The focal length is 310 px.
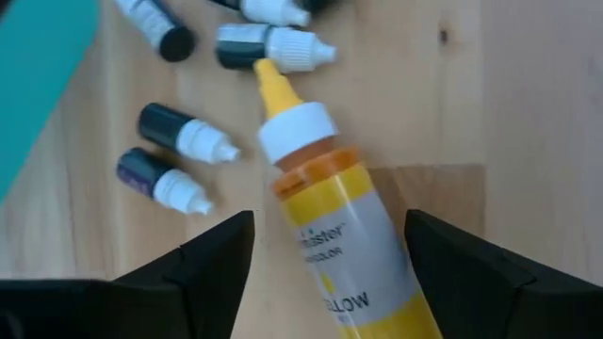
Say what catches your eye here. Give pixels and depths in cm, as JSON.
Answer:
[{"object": "small dark bottles", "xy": [179, 132], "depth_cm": 13.1}, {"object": "tabletop", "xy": [528, 112], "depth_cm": 11.0}, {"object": "yellow food coloring bottle", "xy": [344, 250], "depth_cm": 9.7}]

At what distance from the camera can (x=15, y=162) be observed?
17.6cm

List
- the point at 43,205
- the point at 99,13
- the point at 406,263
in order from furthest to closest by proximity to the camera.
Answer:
1. the point at 43,205
2. the point at 99,13
3. the point at 406,263

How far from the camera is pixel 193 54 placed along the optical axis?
0.146 meters

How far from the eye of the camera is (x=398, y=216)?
125 mm

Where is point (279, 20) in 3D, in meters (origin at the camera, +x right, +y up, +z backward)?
(-0.010, 0.060, -0.120)

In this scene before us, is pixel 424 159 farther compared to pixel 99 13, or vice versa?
pixel 99 13

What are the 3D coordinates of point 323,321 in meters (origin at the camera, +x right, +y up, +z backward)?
(0.009, -0.067, -0.136)

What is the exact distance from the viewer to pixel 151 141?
0.142 m

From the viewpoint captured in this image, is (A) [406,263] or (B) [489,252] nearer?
(B) [489,252]

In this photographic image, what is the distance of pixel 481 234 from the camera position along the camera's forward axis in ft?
0.383

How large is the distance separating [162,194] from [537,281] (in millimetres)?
134

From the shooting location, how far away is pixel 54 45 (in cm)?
14.9

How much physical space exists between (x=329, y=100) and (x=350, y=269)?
70 millimetres

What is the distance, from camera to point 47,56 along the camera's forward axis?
0.492 ft

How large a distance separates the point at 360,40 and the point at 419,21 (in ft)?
0.078

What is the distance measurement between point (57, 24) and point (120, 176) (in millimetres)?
80

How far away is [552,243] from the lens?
11.1 centimetres
